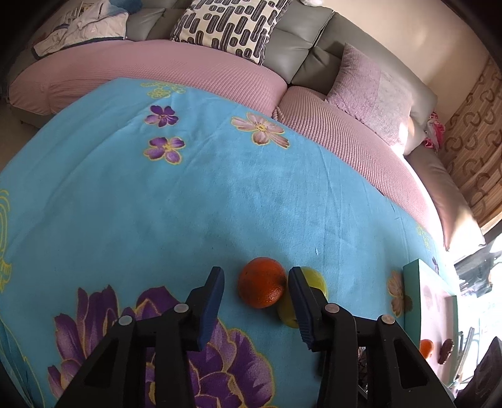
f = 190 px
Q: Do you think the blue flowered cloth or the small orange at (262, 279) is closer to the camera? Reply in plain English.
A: Between the blue flowered cloth and the small orange at (262, 279), the one closer to the camera is the small orange.
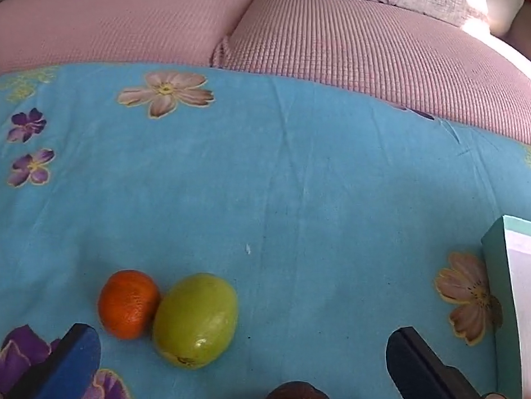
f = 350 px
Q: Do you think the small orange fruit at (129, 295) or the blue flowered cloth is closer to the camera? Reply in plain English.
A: Between the small orange fruit at (129, 295) and the blue flowered cloth, the one closer to the camera is the small orange fruit.
